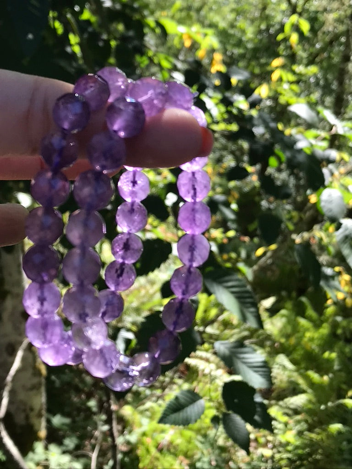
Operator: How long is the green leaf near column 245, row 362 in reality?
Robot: 2.9 inches
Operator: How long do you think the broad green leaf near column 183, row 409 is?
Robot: 2.2 inches
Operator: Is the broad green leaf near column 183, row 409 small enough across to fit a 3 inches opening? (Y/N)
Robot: Y
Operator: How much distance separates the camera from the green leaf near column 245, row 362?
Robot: 23.9 inches
